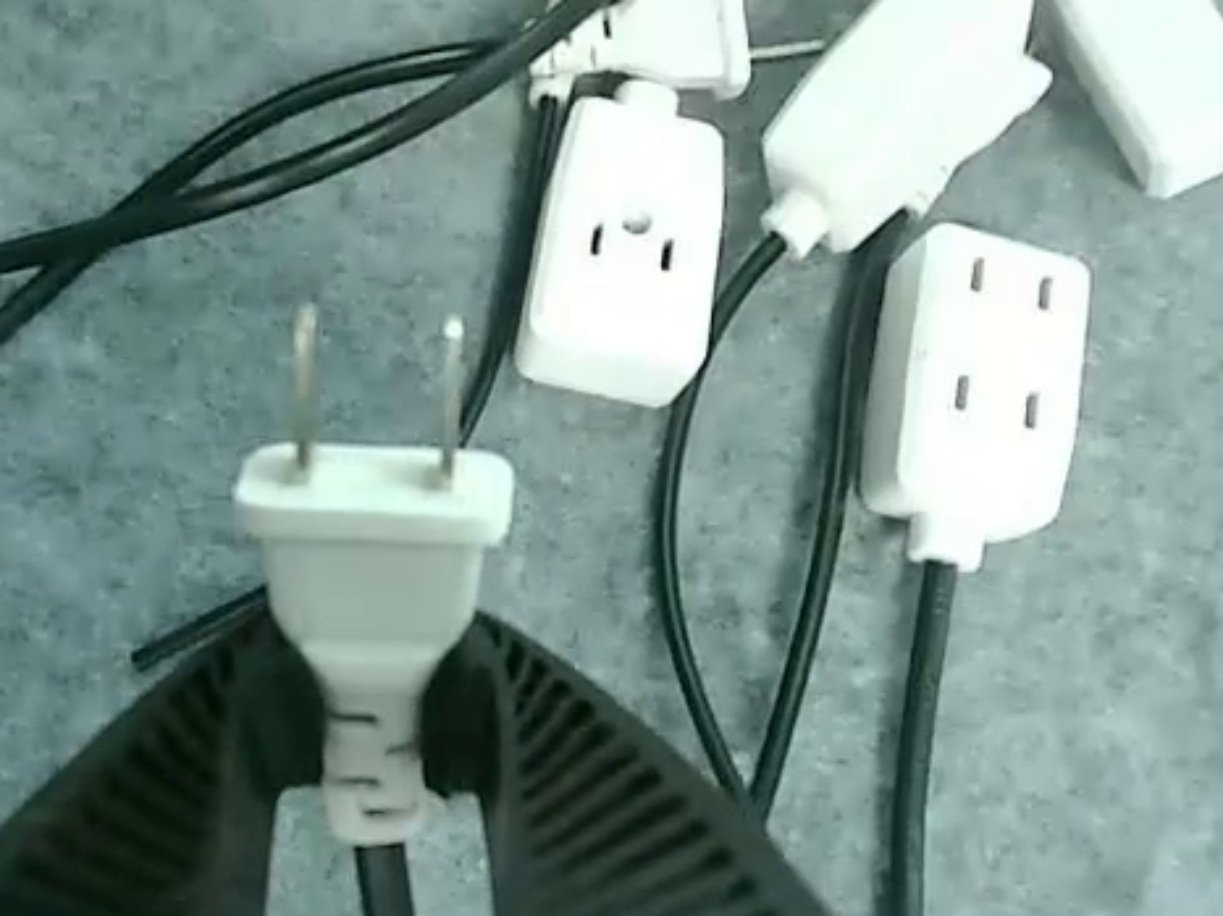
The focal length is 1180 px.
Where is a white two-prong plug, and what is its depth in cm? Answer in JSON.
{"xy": [376, 534], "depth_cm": 11.0}
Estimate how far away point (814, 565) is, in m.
0.198
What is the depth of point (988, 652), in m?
0.201
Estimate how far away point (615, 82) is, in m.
0.218
